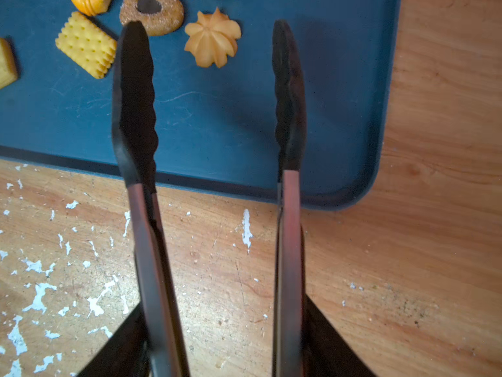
Checking the flower cookie at column 211, row 38 against the heart cookie at column 153, row 7, the one nearer my gripper is the flower cookie.
